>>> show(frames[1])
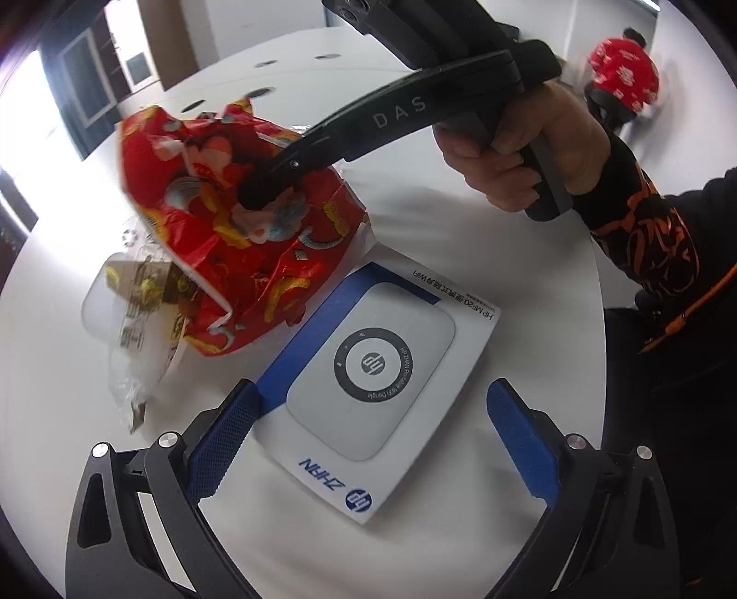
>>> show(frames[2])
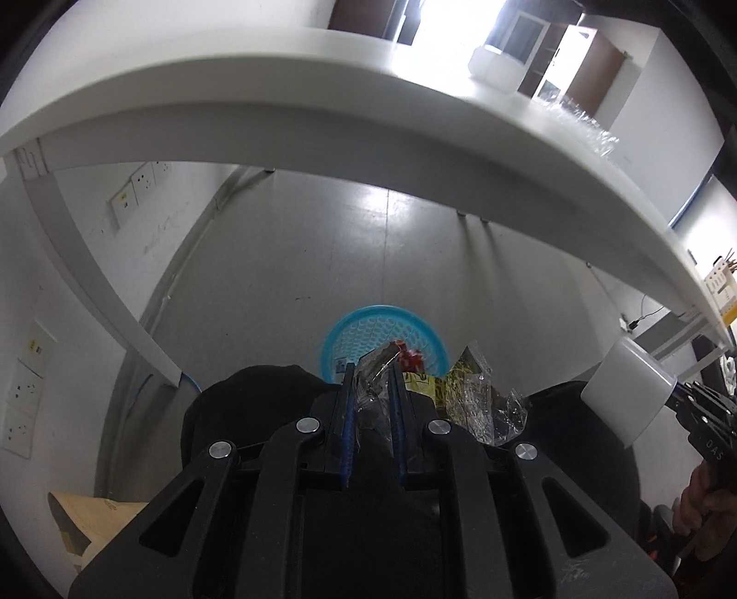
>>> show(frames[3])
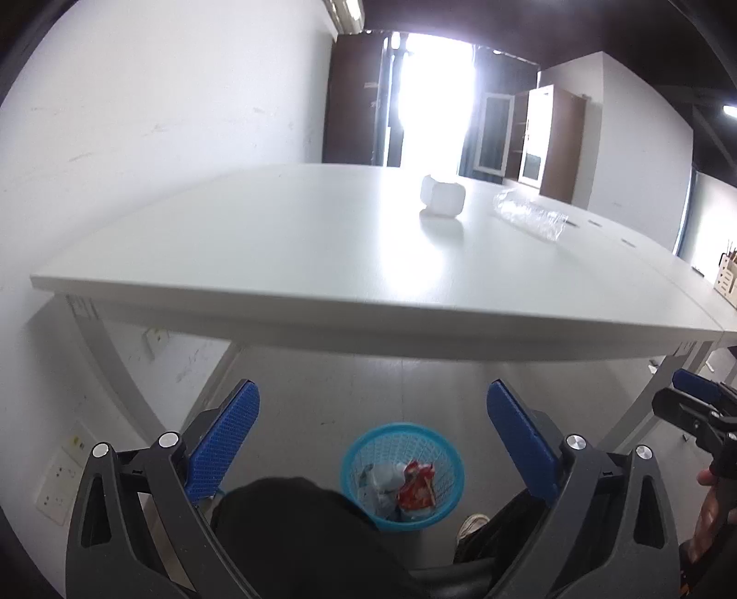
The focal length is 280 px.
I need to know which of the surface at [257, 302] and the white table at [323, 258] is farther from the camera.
The white table at [323, 258].
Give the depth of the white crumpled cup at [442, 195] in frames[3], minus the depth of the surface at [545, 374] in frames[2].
-592 mm.
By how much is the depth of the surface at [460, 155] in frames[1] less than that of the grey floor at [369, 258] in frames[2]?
938 mm.
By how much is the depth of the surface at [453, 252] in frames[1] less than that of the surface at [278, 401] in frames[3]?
802 mm.
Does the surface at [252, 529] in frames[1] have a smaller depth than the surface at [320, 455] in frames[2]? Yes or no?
No.
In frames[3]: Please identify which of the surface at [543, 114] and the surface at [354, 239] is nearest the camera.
The surface at [354, 239].
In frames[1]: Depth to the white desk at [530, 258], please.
169 mm.
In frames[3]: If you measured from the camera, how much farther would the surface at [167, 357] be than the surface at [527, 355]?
450 mm.
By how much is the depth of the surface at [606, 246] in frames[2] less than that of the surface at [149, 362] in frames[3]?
425 mm.
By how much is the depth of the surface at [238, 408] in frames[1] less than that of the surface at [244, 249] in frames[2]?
851 mm.
